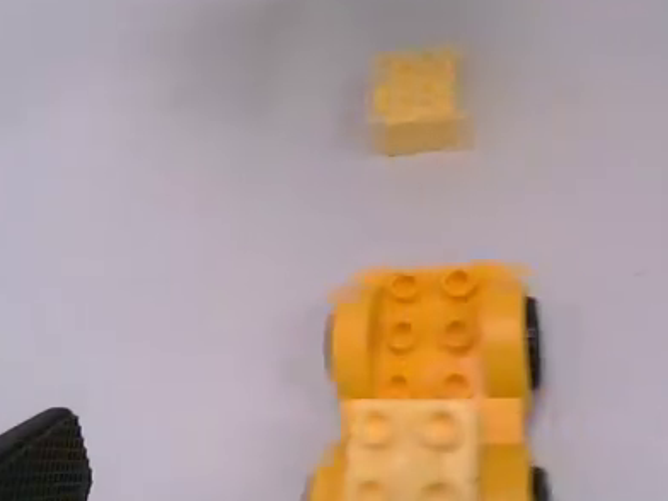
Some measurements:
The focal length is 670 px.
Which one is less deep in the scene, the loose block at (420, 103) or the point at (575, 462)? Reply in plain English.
The point at (575, 462).

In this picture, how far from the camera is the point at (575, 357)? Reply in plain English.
Around 7.8 in.

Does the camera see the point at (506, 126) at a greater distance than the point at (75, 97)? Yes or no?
no

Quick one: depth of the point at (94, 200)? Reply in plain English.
The camera is 11.8 in from the point at (94, 200).

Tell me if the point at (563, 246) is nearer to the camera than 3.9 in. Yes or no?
no

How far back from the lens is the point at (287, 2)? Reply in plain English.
Somewhere near 13.0 in.

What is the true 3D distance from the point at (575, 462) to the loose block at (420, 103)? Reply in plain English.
I'd say 5.2 in.

